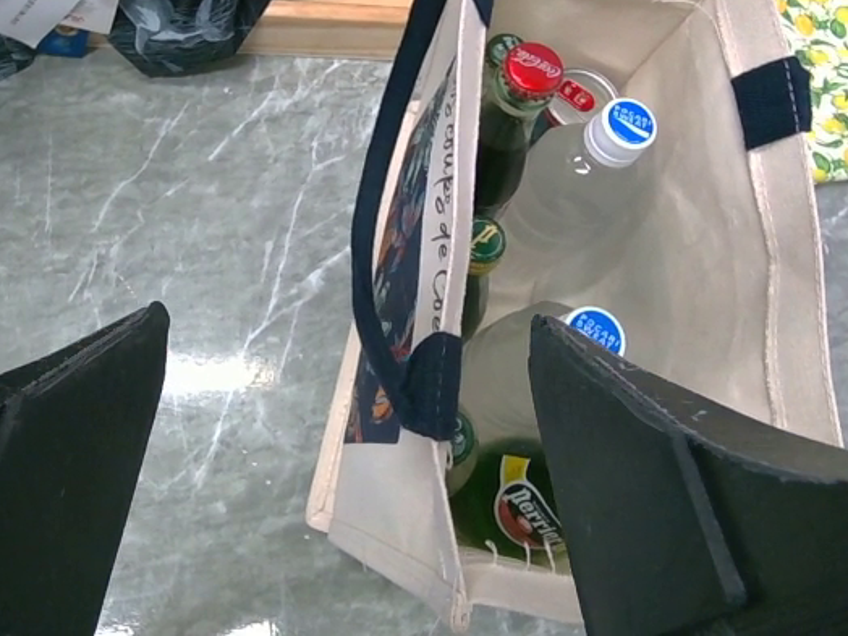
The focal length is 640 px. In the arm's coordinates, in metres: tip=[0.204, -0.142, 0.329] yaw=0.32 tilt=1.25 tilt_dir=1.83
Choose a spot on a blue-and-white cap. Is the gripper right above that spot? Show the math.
Blue-and-white cap: pixel (619, 135)
Spot straight below the gripper: (288, 436)
Error right in the picture ≈ 0.148 m
Error up in the picture ≈ 0.132 m
Picture right, in the arm's axes = (cos(yaw), sin(yaw)) = (cos(0.32), sin(0.32)) = (0.949, 0.315)
Picture up, in the arm's axes = (-sin(yaw), cos(yaw)) = (-0.315, 0.949)
Move = error right × picture right + error up × picture up = 0.148 × (0.949, 0.315) + 0.132 × (-0.315, 0.949) = (0.099, 0.172) m
New position = tip + move = (0.204, -0.142) + (0.099, 0.172) = (0.303, 0.030) m
Distance to move = √(0.099² + 0.172²) = 0.198 m
Lined up (within 0.02 m)? 0.198 ≥ 0.02, so no
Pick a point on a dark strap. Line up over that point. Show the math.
Dark strap: pixel (772, 93)
Spot straight below the gripper: (288, 436)
Error right in the picture ≈ 0.201 m
Error up in the picture ≈ 0.135 m
Picture right, in the arm's axes = (cos(yaw), sin(yaw)) = (cos(0.32), sin(0.32)) = (0.949, 0.315)
Picture up, in the arm's axes = (-sin(yaw), cos(yaw)) = (-0.315, 0.949)
Move = error right × picture right + error up × picture up = 0.201 × (0.949, 0.315) + 0.135 × (-0.315, 0.949) = (0.148, 0.191) m
New position = tip + move = (0.204, -0.142) + (0.148, 0.191) = (0.352, 0.049) m
Distance to move = √(0.148² + 0.191²) = 0.242 m
Already lined up (within 0.02 m)? 0.242 ≥ 0.02, so no
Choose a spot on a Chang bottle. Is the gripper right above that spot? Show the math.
Chang bottle: pixel (528, 78)
Spot straight below the gripper: (288, 436)
Error right in the picture ≈ 0.085 m
Error up in the picture ≈ 0.132 m
Picture right, in the arm's axes = (cos(yaw), sin(yaw)) = (cos(0.32), sin(0.32)) = (0.949, 0.315)
Picture up, in the arm's axes = (-sin(yaw), cos(yaw)) = (-0.315, 0.949)
Move = error right × picture right + error up × picture up = 0.085 × (0.949, 0.315) + 0.132 × (-0.315, 0.949) = (0.039, 0.152) m
New position = tip + move = (0.204, -0.142) + (0.039, 0.152) = (0.243, 0.010) m
Distance to move = √(0.039² + 0.152²) = 0.157 m
Lined up (within 0.02 m)? 0.157 ≥ 0.02, so no
